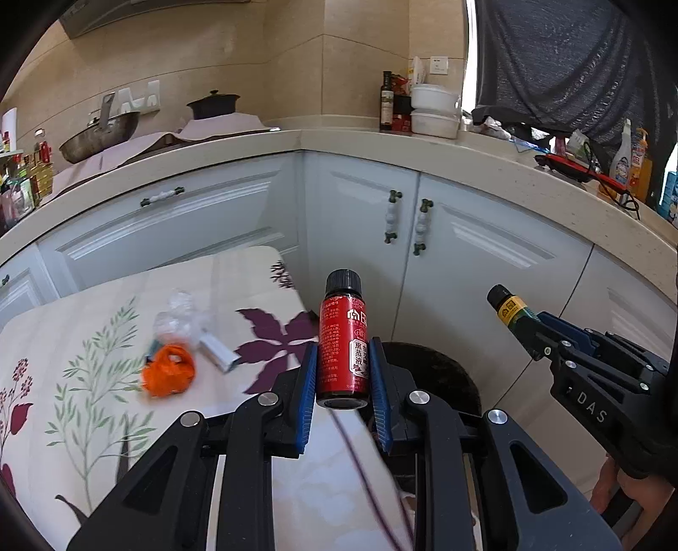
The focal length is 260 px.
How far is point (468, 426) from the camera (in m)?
0.07
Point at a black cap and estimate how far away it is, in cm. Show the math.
Pixel: (342, 280)
Edge pixels: (326, 282), (360, 283)
Apparent size = √((360 - 326)² + (283 - 282)²) = 34 px
Physical size ≈ 1.8 cm
Distance = focal length × physical size / apparent size = 260 × 1.8 / 34 = 13.8 cm
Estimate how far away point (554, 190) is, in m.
0.24
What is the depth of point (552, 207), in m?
0.26
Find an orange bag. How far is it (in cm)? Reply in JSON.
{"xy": [165, 375], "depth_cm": 17.1}
